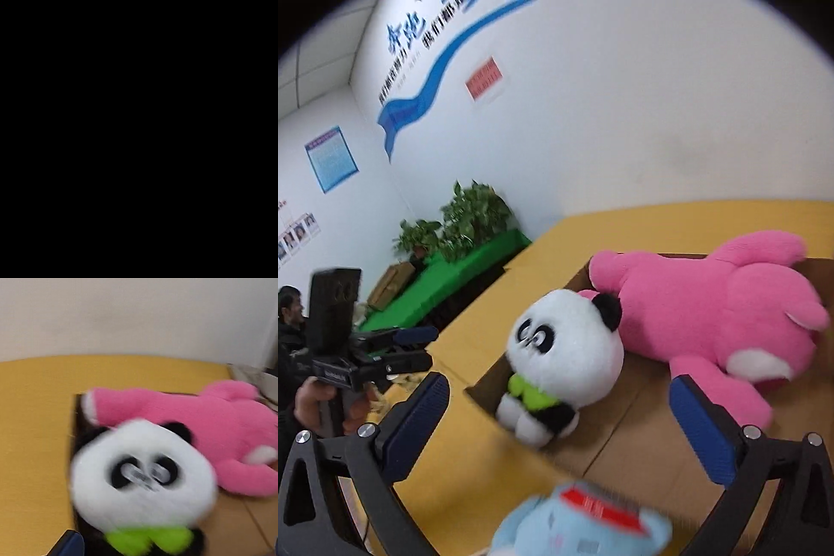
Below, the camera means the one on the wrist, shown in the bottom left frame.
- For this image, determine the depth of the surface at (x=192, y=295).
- 0.863 metres or so.
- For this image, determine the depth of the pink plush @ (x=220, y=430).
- 0.365 metres or so.
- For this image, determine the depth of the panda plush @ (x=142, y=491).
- 0.222 metres or so.
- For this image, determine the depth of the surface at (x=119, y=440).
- 0.254 metres or so.
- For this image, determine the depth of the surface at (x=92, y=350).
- 0.930 metres or so.
